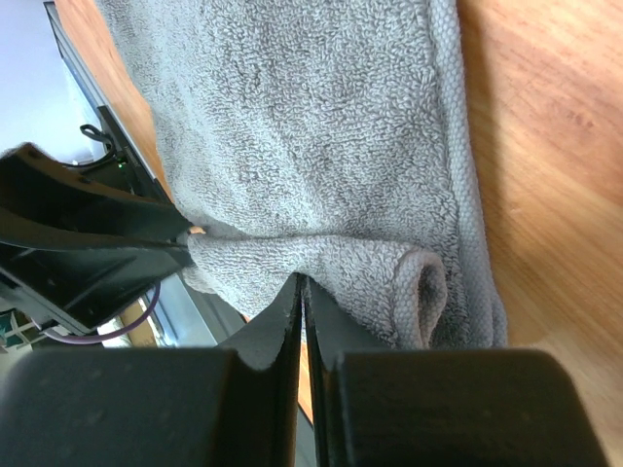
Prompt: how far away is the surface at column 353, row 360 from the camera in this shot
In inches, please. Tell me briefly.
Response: It's about 1.5 in away.

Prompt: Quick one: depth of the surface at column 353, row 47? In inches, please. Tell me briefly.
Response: Close to 3.7 in.

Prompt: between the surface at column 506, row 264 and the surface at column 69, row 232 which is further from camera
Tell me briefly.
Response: The surface at column 69, row 232 is the more distant one.

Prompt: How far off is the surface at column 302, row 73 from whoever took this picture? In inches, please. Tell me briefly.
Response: The camera is 4.2 in from the surface at column 302, row 73.

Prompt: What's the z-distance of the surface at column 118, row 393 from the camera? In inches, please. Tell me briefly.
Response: It's roughly 1.3 in from the lens.

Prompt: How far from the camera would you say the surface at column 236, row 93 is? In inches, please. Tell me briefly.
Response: That's 5.0 in.

